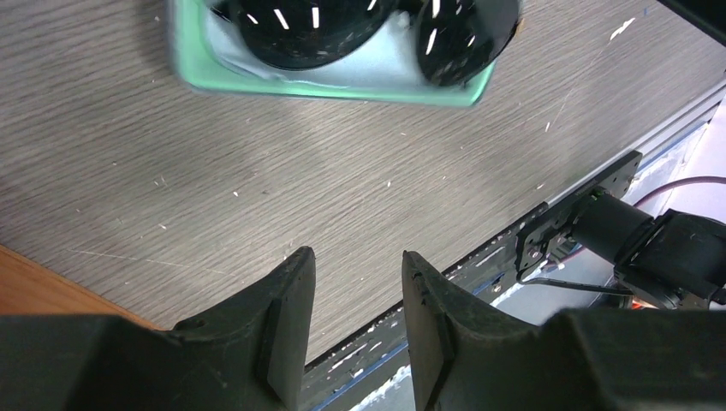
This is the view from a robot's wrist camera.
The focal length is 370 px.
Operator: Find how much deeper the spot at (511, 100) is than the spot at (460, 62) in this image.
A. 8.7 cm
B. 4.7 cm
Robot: A
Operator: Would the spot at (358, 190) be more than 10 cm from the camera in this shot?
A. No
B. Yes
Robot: B
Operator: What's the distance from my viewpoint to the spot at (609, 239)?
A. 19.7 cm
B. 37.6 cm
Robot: B
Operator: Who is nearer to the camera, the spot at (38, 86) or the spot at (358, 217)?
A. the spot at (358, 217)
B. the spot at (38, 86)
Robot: B
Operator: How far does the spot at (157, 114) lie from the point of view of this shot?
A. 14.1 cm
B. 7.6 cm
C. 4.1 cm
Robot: A
